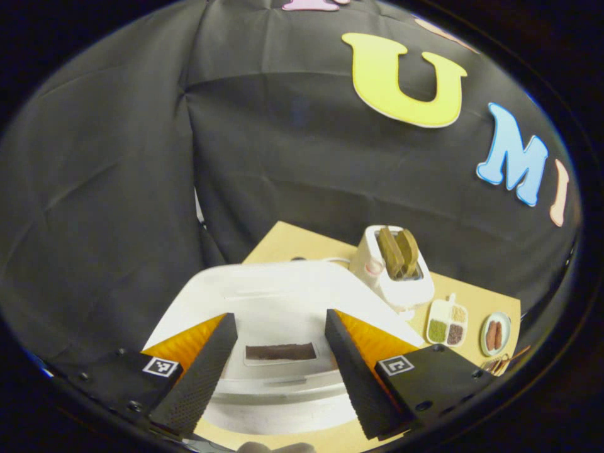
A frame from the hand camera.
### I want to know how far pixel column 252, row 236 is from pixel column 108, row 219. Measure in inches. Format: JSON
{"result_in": 18.8}

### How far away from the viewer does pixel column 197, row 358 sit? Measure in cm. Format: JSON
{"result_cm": 7.4}

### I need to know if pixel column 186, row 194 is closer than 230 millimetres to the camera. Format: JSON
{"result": false}

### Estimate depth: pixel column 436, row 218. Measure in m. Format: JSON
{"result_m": 0.432}

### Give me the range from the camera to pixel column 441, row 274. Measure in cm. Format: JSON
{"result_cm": 52.8}

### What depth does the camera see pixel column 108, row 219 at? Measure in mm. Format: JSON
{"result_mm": 352}

